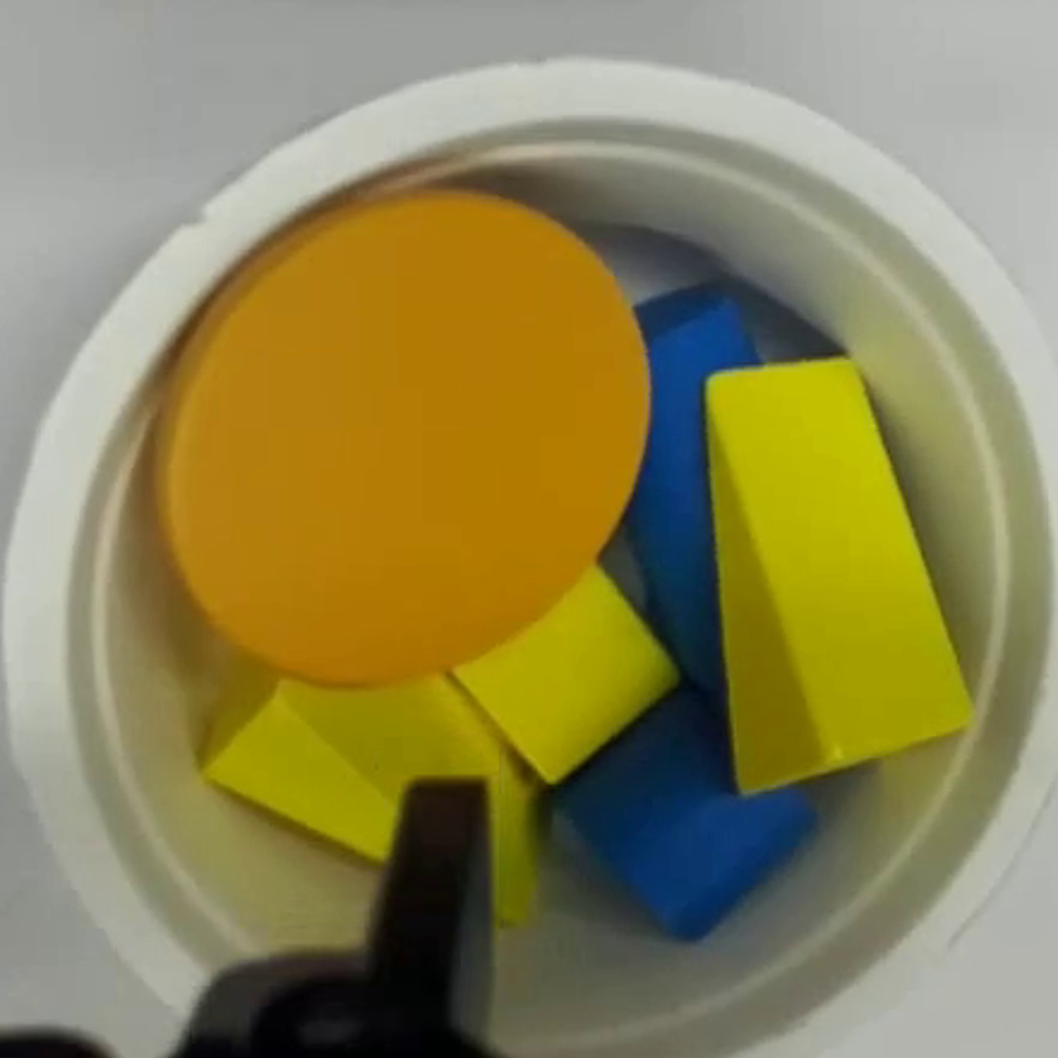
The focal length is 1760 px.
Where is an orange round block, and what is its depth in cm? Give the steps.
Pixel: (406, 392)
Edges: (160, 488), (645, 384)
Span in the image = √((645 − 160)² + (488 − 384)²) = 496 px
Actual span ≈ 6.8 cm
Depth = focal length × actual span ÷ span in the image = 1760 × 6.8 ÷ 496 = 24.1 cm
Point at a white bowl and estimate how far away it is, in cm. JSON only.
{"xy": [629, 145], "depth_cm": 23.9}
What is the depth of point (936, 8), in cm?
30.0
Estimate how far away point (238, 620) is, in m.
0.23
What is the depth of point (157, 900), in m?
0.24
